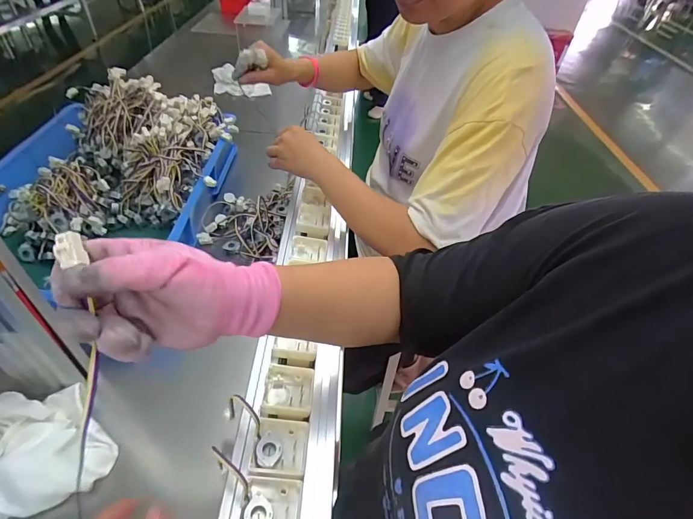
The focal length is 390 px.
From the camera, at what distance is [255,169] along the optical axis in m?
1.224

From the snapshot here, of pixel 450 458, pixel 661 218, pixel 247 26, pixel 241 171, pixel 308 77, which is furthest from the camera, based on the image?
pixel 247 26

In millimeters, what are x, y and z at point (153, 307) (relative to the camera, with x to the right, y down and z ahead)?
(-130, 33, 263)

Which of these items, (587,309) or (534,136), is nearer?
(587,309)

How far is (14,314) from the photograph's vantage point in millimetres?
420

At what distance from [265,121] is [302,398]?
117.5 centimetres

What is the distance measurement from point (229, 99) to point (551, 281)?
1.319 m

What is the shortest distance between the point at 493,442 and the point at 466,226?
0.347 meters

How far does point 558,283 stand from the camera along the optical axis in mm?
227

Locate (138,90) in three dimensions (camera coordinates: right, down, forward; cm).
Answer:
(-47.8, -38.9, 89.6)

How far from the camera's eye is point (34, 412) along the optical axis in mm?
496

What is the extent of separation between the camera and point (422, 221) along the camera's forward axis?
0.524 meters

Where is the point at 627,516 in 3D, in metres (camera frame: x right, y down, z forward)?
(0.119, 0.109, 0.165)

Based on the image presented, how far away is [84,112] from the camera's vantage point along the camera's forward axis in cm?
94.8

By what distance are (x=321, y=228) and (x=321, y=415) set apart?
0.282 meters

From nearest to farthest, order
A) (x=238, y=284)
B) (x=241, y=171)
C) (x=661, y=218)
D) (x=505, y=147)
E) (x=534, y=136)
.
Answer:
1. (x=661, y=218)
2. (x=238, y=284)
3. (x=505, y=147)
4. (x=534, y=136)
5. (x=241, y=171)

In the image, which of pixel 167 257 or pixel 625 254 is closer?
pixel 625 254

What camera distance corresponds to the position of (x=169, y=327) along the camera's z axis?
0.879ft

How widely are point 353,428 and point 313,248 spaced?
0.913m

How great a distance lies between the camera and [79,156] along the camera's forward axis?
2.843 feet

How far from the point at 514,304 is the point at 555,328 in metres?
0.031

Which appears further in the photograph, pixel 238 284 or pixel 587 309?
pixel 238 284

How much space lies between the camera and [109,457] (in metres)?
0.487
